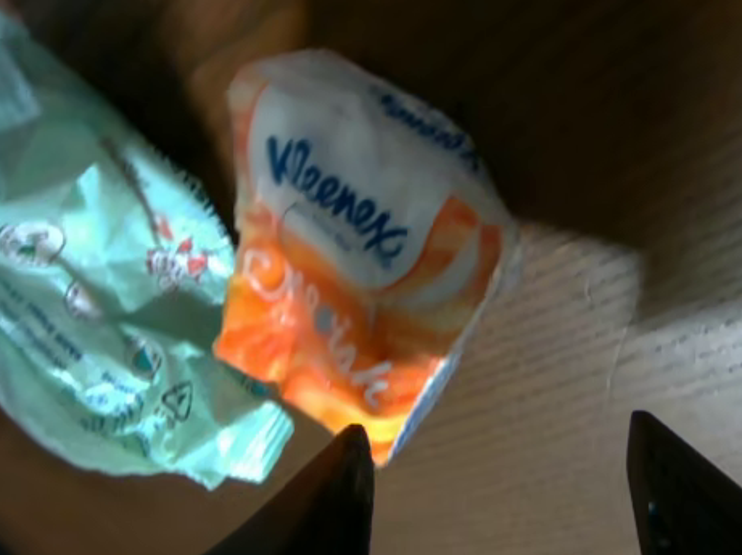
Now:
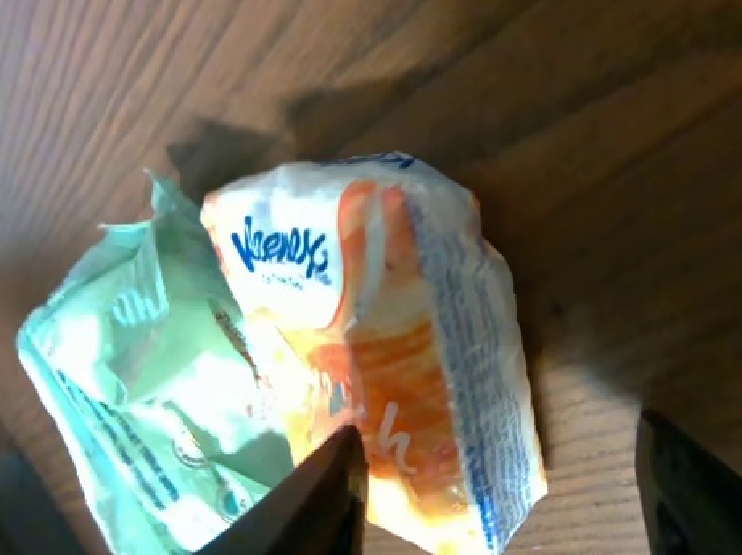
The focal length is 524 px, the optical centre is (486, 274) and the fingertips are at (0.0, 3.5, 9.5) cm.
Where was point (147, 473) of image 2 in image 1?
[38, 331]
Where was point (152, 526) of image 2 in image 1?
[54, 396]
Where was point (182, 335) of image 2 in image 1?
[56, 146]
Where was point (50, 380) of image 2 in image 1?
out of view
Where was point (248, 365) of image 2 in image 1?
[142, 207]
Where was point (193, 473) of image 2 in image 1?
[95, 332]
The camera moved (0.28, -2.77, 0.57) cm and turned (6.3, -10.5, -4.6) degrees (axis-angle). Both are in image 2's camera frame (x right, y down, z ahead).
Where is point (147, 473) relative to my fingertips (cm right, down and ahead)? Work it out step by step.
Same point in image 1: (38, 331)
Lens distortion: small
Without the rotation = (38, 331) rotated by (-6.3, 10.5, 4.6) degrees = (174, 351)
Parallax in y = 351 − 473 = -122 px
Pixels from centre = 351 − 274 = 77 px
Depth = (focal length × move down − pixels from centre × move ahead) ÷ parallax = (524 × (-2.77) − 77 × 0.57) ÷ (-122) = (-1451.48 − 43.89) ÷ (-122) = -1495.37 ÷ (-122) = 12.3 cm
Right of the camera = (x − centre x) × depth ÷ focal length = (147 − 486) × 12.3 ÷ 524 = -8.0 cm
Down from the camera = (y − centre y) × depth ÷ focal length = (473 − 274) × 12.3 ÷ 524 = 4.7 cm
Offset = (right, down, depth) − fingertips = (-8.0, 4.7, 12.3) − (0.0, 3.5, 9.5) = (-8.0, 1.2, 2.8) cm
Between the fingers? no
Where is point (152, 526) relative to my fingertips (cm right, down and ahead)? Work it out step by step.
Same point in image 1: (54, 396)
Lens distortion: small
Without the rotation = (54, 396) rotated by (-6.3, 10.5, 4.6) degrees = (178, 411)
Parallax in y = 411 − 526 = -115 px
Pixels from centre = 411 − 274 = 137 px
Depth = (focal length × move down − pixels from centre × move ahead) ÷ parallax = (524 × (-2.77) − 137 × 0.57) ÷ (-115) = (-1451.48 − 78.09) ÷ (-115) = -1529.57 ÷ (-115) = 13.3 cm
Right of the camera ≈ -8.6 cm
Down from the camera ≈ 6.5 cm
Offset = (right, down, depth) − fingertips = (-8.6, 6.5, 13.3) − (0.0, 3.5, 9.5) = (-8.6, 3.0, 3.8) cm
Between the fingers? no
